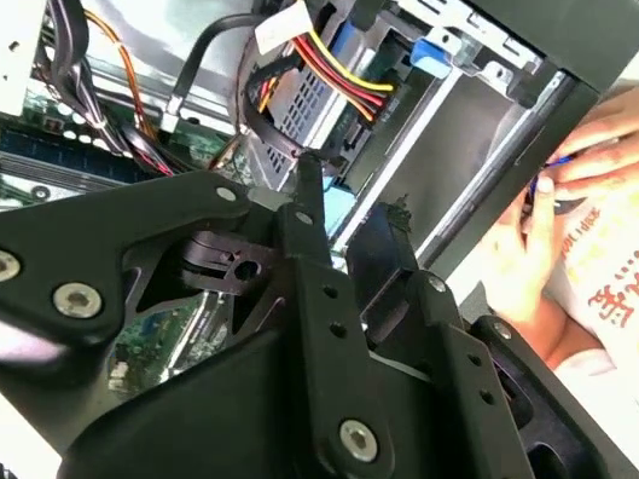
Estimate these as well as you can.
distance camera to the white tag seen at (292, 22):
20cm.
